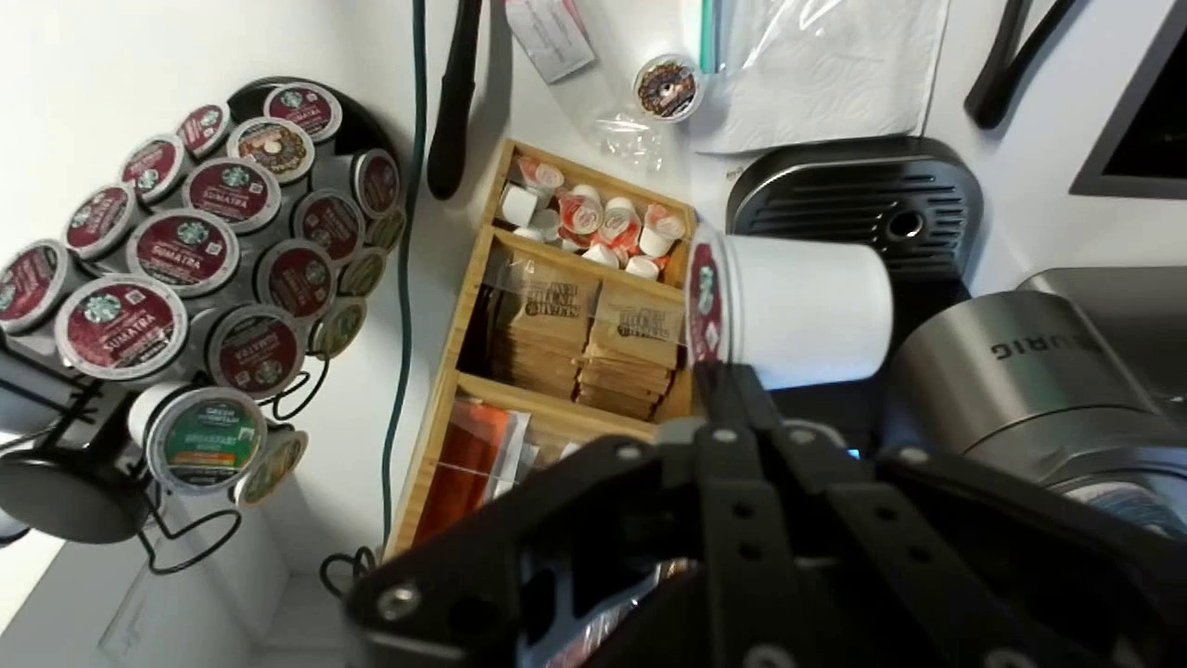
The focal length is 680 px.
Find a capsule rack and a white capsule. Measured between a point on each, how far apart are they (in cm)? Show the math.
Capsule rack: pixel (190, 245), depth ≈ 35.5 cm
White capsule: pixel (807, 311), depth ≈ 17.0 cm
Offset in the image plane ≈ 26.8 cm
Depth offset = 35.5 − 17.0 = 18.5 cm
Total distance = √(offset in the image plane² + depth offset²) = √(26.8² + 18.5²) = 32.6 cm
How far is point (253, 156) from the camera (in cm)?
43.5
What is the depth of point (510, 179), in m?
0.542
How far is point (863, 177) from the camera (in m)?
0.533
